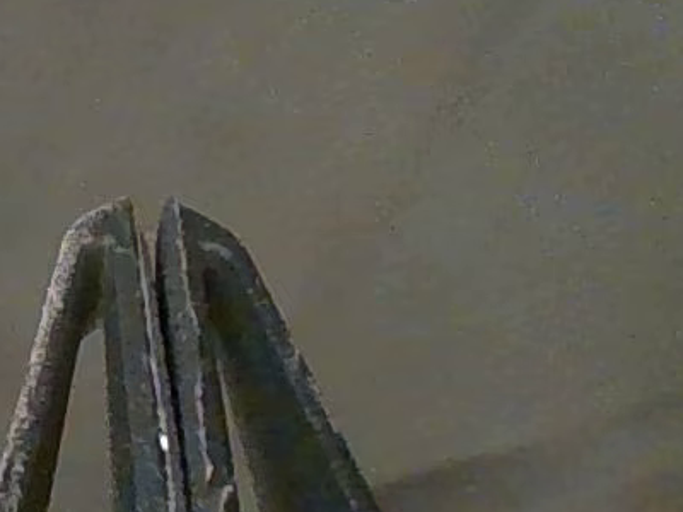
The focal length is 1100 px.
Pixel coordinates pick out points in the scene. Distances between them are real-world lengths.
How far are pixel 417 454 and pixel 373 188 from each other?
0.158ft

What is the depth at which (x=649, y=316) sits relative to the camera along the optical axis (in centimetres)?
19.5

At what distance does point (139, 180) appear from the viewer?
19.6cm

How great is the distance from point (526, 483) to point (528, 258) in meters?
0.04

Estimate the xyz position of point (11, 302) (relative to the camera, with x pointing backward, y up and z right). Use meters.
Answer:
(-0.204, -0.009, -0.063)

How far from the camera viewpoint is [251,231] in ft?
0.65

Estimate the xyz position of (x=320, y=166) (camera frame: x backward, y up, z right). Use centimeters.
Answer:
(-19.3, 1.5, -0.4)

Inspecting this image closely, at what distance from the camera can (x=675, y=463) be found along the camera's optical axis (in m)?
0.20

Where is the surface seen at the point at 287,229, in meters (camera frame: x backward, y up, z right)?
(-0.196, 0.005, -0.010)

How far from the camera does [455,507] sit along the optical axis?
0.20 m

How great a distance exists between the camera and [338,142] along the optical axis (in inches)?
7.55

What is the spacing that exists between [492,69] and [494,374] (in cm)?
5.1

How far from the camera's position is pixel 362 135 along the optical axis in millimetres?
191

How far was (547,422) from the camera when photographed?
19.9 centimetres

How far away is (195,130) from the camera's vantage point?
0.632 feet
